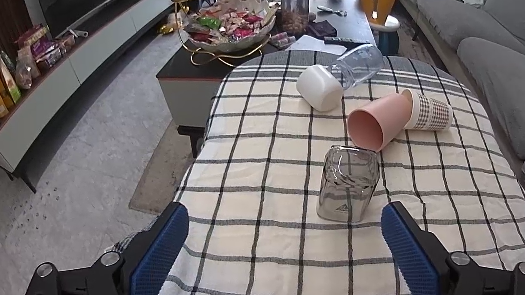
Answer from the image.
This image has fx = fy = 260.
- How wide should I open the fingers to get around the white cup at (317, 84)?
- ~84 millimetres
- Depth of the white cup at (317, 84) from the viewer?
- ~437 millimetres
